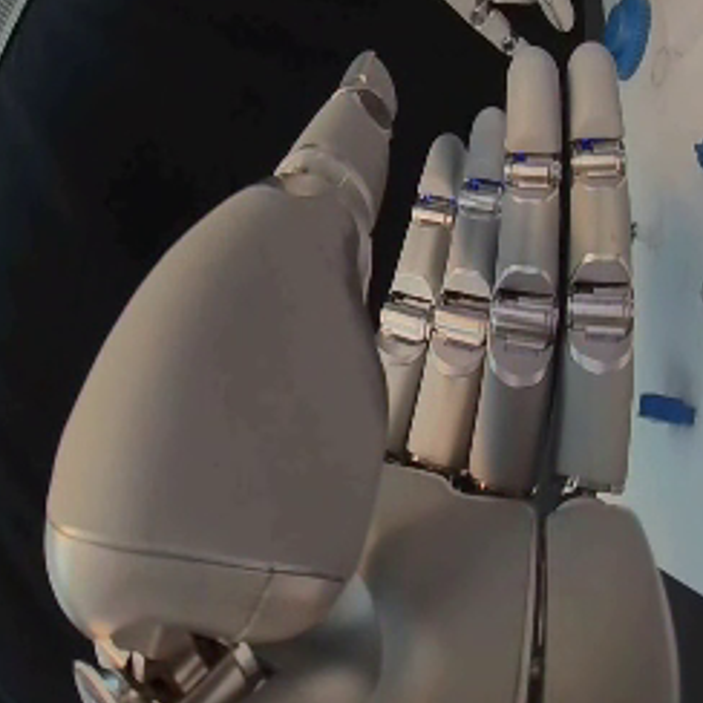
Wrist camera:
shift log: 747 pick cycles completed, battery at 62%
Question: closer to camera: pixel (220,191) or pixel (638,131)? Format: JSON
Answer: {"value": "pixel (638,131)"}

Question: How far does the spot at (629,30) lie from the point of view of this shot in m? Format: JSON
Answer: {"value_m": 0.206}

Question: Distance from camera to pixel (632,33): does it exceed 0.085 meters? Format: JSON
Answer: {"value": true}

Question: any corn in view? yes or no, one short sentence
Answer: No, there's no corn in view.

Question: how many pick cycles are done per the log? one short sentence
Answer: The log shows 747 pick cycles completed.

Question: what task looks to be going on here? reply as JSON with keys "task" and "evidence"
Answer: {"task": "unclear, possibly idle or waiting to start", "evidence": "fingers are extended and no object is being manipulated"}

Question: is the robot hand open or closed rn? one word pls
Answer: Open

